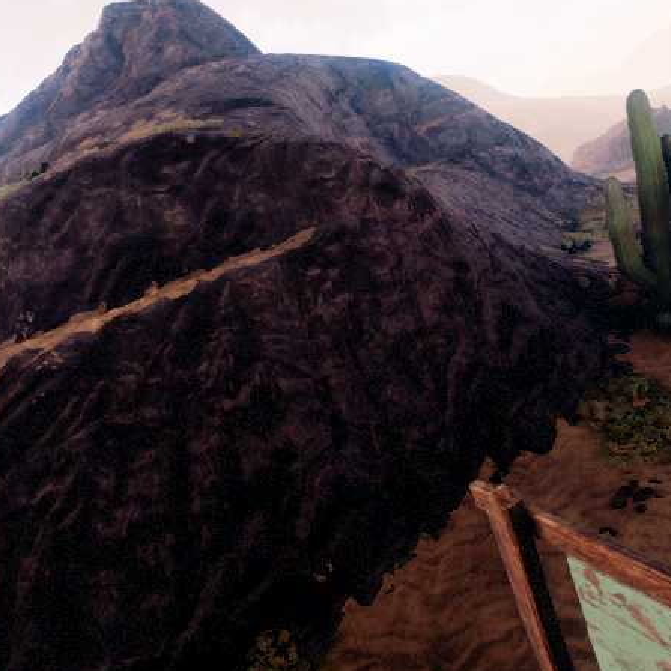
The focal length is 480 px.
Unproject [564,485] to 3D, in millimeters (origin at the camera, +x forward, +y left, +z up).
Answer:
(5709, -2704, -1773)

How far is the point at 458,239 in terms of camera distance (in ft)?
27.4

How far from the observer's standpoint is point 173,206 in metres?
8.76

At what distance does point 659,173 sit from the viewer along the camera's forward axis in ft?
27.2

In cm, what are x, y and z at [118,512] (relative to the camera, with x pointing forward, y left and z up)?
(476, 221, -180)

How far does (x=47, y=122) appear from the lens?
1025 inches

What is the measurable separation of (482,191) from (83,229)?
1652 cm

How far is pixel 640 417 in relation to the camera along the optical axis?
630cm

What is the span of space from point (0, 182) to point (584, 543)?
22121 millimetres

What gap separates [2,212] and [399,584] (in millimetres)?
9490

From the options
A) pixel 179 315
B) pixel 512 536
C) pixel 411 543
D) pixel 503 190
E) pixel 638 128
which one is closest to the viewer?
pixel 512 536

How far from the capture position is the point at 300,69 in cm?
2188

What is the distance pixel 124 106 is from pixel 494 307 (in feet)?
55.0

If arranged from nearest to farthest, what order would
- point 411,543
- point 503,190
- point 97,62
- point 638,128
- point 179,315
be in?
point 411,543 → point 179,315 → point 638,128 → point 503,190 → point 97,62

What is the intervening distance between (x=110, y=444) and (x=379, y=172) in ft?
20.4

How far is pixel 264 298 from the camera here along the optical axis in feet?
21.6

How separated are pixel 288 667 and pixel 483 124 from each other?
89.1 feet

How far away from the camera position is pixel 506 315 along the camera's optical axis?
8.02m

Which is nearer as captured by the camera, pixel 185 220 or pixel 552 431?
pixel 552 431

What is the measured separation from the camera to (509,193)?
2165 cm

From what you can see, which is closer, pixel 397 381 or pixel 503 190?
pixel 397 381

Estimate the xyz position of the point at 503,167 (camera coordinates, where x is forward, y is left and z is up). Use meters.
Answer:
(23.03, -7.80, 7.79)

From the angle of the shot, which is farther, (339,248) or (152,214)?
(152,214)
